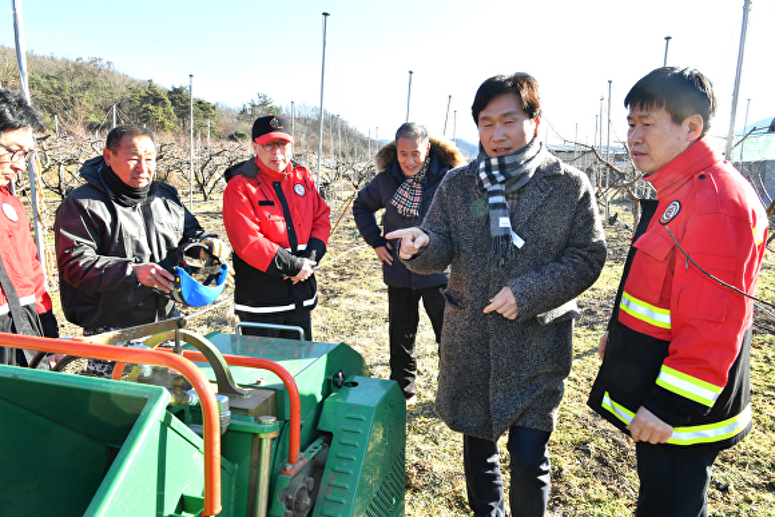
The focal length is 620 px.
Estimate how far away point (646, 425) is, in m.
1.807
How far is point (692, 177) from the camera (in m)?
1.855
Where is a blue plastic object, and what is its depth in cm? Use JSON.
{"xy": [198, 289], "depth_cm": 245.1}
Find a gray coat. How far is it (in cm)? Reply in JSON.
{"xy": [537, 282], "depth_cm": 215.2}
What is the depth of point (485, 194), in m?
2.321
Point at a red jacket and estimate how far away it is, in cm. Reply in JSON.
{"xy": [687, 305], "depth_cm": 174.6}
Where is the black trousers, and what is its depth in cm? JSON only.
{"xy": [409, 330], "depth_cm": 363.2}
